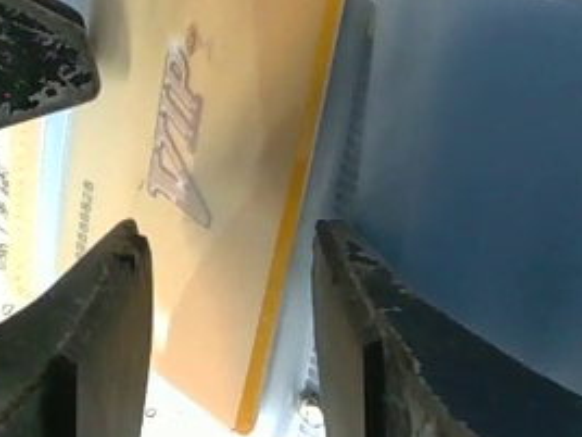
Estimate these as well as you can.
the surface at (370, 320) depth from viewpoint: 10.1 centimetres
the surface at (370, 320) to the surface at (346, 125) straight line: 5.1 centimetres
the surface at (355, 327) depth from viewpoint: 10.1 centimetres
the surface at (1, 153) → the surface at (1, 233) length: 2.2 centimetres
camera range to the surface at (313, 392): 17.4 centimetres
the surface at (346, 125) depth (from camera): 14.5 centimetres
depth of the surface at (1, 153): 21.4 centimetres
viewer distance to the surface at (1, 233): 22.6 centimetres
